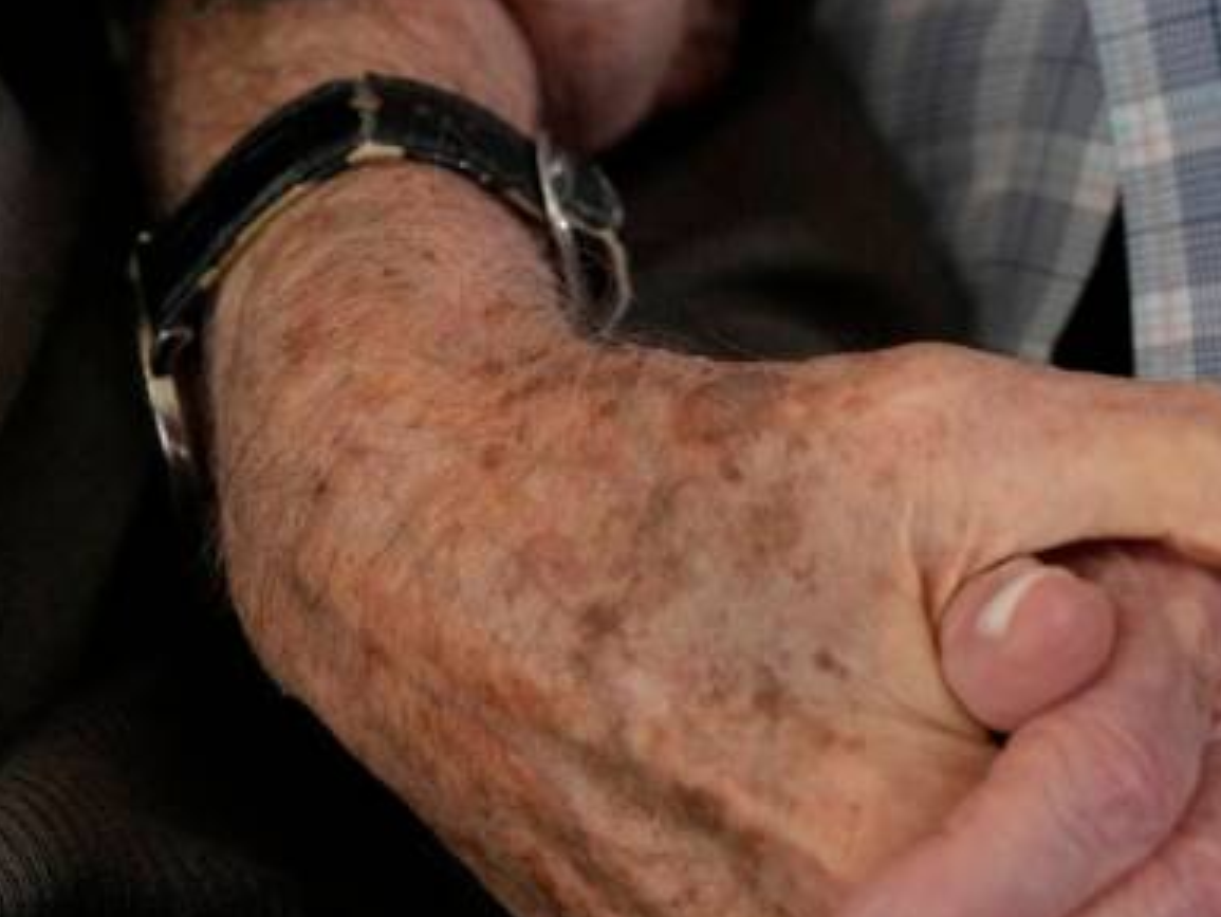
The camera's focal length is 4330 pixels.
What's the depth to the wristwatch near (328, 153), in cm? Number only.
71.1

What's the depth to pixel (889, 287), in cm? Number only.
78.4

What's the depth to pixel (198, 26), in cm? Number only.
75.4

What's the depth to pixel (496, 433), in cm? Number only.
64.9

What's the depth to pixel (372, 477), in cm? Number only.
65.4

